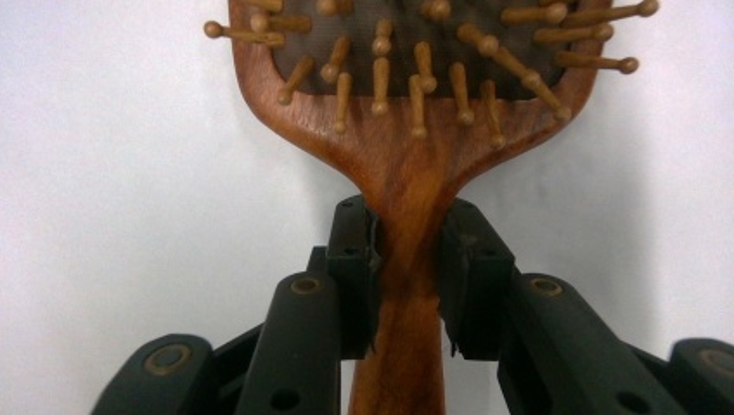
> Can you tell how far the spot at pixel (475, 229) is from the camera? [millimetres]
78
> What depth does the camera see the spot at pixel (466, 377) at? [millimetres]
121
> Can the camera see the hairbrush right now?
yes
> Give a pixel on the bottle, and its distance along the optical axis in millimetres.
not in this picture
